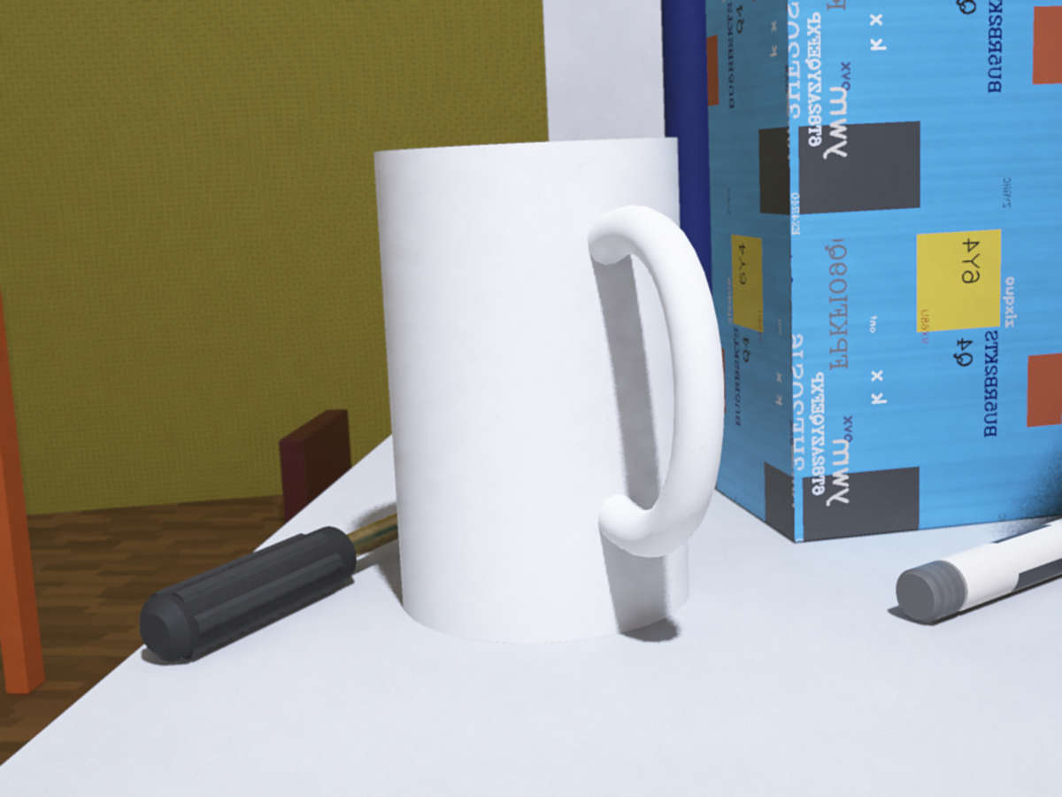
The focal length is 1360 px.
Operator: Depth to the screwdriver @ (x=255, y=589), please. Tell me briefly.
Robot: About 31 cm from the camera.
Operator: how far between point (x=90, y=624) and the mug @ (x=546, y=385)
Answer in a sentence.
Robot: It comes to 219 cm.
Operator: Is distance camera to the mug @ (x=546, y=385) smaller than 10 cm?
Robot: no
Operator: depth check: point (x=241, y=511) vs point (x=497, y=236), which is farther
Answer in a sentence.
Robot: The more distant is point (x=241, y=511).
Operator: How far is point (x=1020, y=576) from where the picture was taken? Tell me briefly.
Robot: 31 cm, roughly.
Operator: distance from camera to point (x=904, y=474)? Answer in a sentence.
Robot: I'd estimate 37 cm.
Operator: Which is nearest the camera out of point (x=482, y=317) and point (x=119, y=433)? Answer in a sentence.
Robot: That's point (x=482, y=317).
